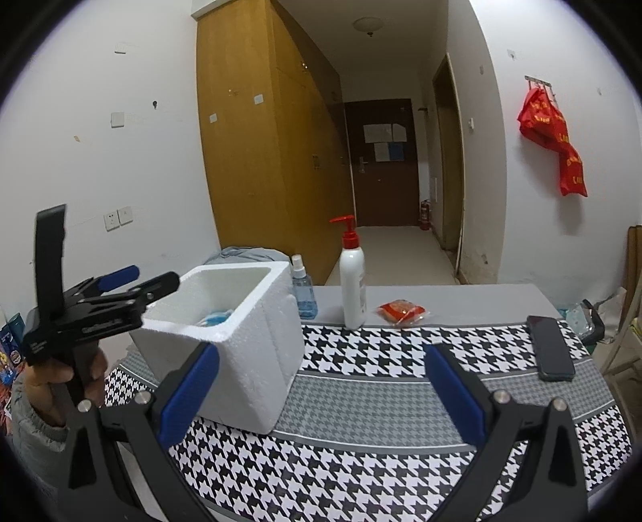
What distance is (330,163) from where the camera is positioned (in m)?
2.479

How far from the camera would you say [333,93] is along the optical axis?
2.575m

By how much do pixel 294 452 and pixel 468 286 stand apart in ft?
1.666

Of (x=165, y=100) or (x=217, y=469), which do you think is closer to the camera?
(x=217, y=469)

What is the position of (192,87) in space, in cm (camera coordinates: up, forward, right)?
(130.4, 117.9, -90.8)

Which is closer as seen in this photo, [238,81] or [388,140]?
[238,81]

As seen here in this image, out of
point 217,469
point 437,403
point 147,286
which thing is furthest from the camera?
point 437,403

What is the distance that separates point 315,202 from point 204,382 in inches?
79.82

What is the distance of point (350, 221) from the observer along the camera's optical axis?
389 millimetres

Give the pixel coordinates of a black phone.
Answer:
(550, 347)

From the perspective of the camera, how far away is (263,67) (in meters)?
1.088

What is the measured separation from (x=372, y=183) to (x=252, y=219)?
2.651 meters

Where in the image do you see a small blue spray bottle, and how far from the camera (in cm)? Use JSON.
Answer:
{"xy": [303, 293], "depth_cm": 47.5}

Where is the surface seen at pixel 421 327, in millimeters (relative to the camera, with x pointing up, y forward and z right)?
(-97, 414, 182)

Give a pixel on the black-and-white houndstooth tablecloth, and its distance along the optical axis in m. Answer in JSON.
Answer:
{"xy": [401, 474], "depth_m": 0.187}

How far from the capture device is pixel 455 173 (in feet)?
7.340

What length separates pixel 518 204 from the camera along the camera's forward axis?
96.7 centimetres

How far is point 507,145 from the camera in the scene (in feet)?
2.830

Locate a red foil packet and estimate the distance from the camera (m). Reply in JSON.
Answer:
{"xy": [401, 311], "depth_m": 0.432}

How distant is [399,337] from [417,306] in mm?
71

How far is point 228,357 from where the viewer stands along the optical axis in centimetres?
19.6
